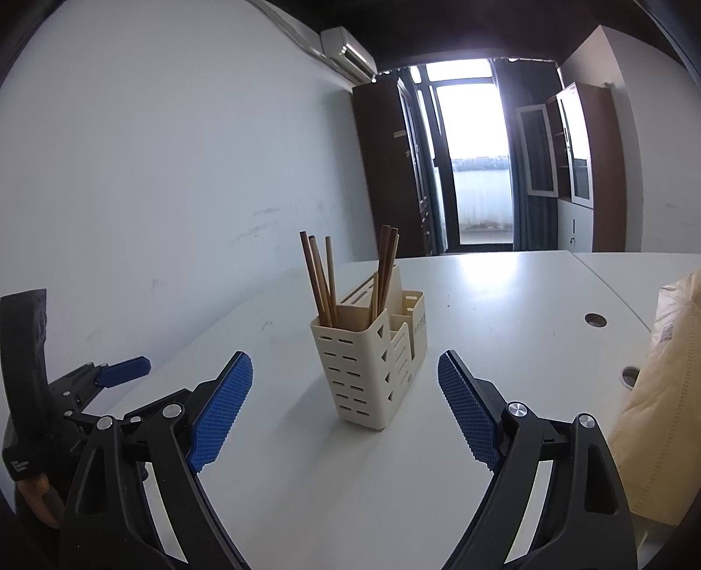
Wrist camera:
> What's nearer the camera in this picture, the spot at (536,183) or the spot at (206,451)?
The nearer one is the spot at (206,451).
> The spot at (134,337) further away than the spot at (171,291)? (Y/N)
N
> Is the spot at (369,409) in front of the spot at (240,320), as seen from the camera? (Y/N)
Y
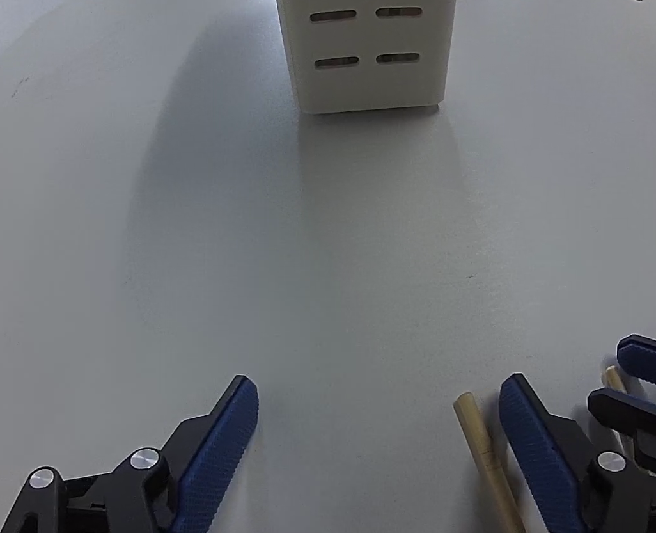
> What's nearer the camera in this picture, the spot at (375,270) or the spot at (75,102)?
The nearer one is the spot at (375,270).
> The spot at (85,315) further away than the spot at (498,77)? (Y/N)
N
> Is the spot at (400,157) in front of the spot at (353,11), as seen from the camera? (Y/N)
N
